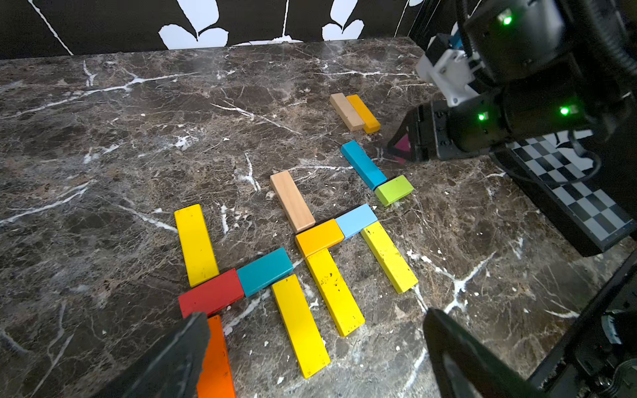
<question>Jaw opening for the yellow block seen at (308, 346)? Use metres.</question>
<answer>I'd put it at 0.029 metres.</answer>
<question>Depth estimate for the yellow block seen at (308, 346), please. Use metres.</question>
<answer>Close to 0.230 metres.</answer>
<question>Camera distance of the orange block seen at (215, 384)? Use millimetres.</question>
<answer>Around 201 millimetres.</answer>
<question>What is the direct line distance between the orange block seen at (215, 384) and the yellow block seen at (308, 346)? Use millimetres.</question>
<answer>Estimated: 89 millimetres.</answer>
